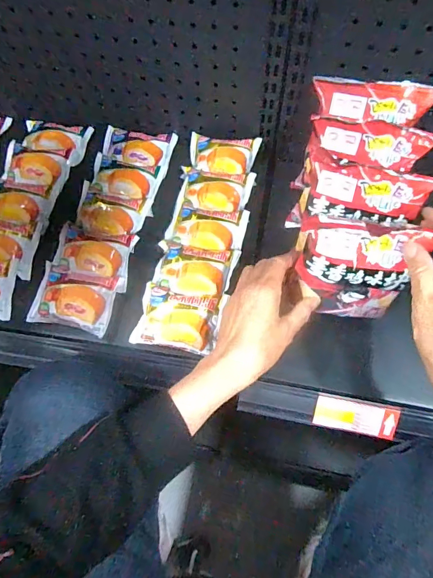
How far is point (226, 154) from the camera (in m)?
0.56
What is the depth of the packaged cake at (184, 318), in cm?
46.5
